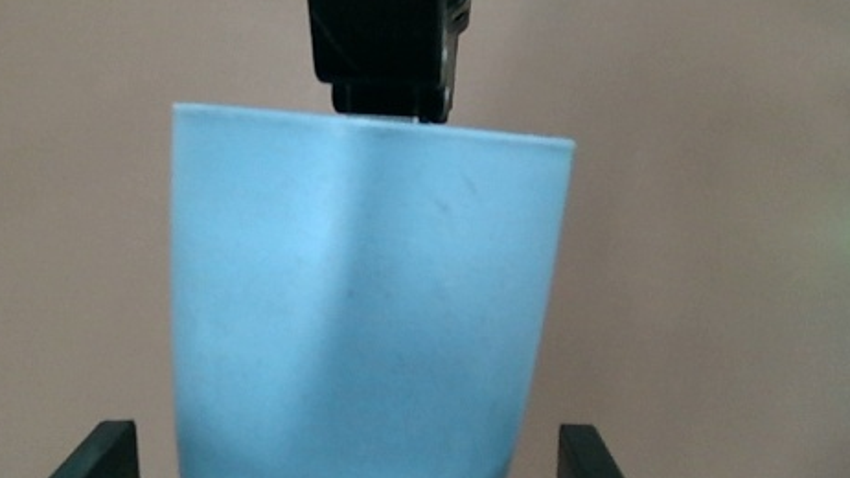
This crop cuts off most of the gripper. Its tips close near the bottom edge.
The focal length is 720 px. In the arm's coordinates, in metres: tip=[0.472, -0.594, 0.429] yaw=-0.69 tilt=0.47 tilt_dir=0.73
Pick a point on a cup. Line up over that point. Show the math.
Cup: pixel (359, 337)
Where the gripper would land: (347, 466)
Gap right in the image ≈ 0.002 m
Gap up in the image ≈ 0.023 m
Image right, in the arm's axes = (cos(yaw), sin(yaw)) = (cos(-0.69), sin(-0.69)) = (0.771, -0.637)
Image up, in the arm's axes = (-sin(yaw), cos(yaw)) = (0.637, 0.771)
Move = gap right * image right + gap up * image up = 0.002 * (0.771, -0.637) + 0.023 * (0.637, 0.771) = (0.016, 0.016) m
New position = tip + move = (0.472, -0.594) + (0.016, 0.016) = (0.488, -0.578) m
Distance to move = sqrt(0.016^2 + 0.016^2) = 0.023 m
Lined up before the move (within 0.02 m)? 0.023 >= 0.02, so no
